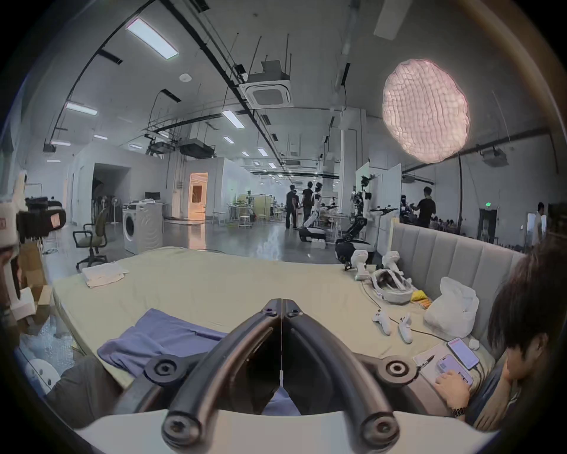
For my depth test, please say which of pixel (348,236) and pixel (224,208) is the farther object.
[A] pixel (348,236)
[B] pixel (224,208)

B

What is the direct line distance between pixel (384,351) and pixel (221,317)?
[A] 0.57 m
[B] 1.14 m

A

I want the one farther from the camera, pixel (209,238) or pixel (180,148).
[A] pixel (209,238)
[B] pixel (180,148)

B

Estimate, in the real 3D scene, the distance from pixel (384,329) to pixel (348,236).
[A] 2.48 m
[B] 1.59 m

A

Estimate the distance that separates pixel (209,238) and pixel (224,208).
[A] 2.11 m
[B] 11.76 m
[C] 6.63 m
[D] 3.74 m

D

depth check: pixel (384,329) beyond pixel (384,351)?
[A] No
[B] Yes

B

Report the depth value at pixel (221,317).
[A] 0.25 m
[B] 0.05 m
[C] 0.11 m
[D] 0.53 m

D

